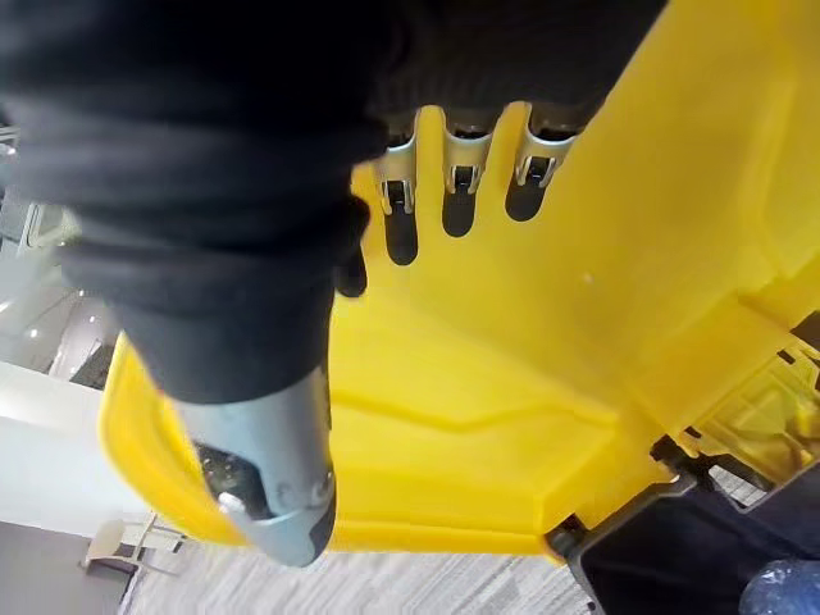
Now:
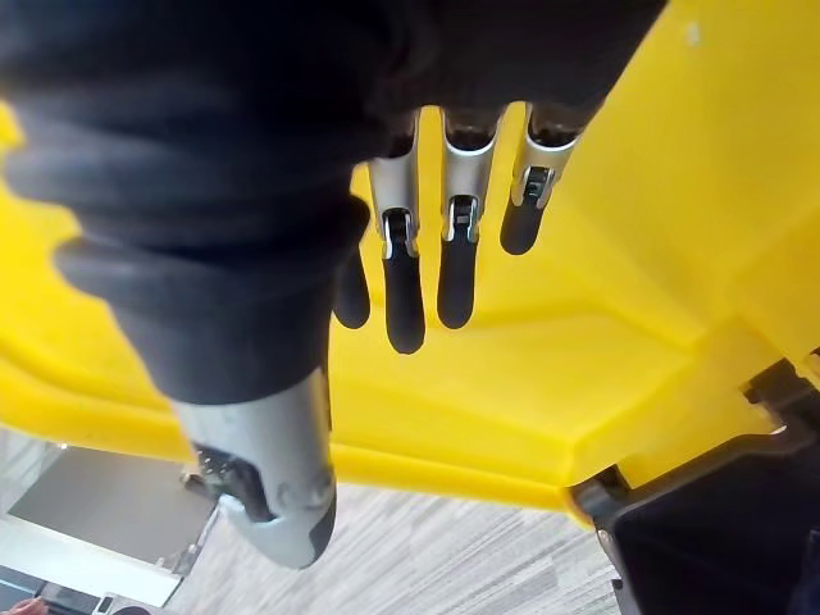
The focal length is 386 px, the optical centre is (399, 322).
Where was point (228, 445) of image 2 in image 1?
on the gripper
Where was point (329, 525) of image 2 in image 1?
on the gripper
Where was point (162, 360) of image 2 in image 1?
on the gripper
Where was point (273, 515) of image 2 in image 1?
on the gripper
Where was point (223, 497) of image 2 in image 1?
on the gripper
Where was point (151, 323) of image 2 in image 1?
on the gripper
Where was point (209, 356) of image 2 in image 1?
on the gripper
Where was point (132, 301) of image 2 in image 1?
on the gripper
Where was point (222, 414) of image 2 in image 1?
on the gripper
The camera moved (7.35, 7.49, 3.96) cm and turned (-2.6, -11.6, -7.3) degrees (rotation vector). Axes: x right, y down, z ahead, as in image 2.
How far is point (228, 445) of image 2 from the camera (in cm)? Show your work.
In image 1: it moves with the camera, so can't triangulate
Depth by eye ~ 6.0 cm
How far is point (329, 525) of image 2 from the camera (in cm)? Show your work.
In image 1: it moves with the camera, so can't triangulate
Depth by eye ~ 8.6 cm
